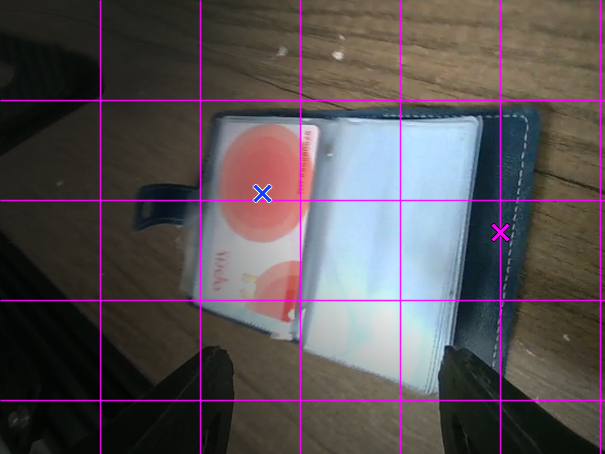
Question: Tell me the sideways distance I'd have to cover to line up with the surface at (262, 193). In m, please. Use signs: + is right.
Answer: -0.034

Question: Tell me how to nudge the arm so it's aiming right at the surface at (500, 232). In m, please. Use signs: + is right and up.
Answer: 0.054, 0.009

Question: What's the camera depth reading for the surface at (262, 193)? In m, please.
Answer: 0.193

